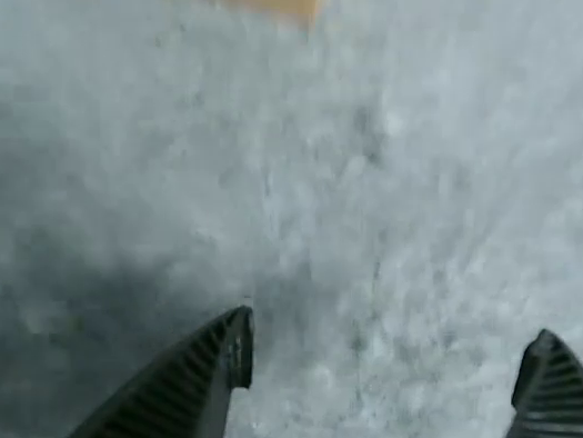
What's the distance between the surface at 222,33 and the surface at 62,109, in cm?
7.8 cm
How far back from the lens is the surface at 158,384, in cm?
9.4 cm
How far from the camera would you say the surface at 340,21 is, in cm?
24.0 cm
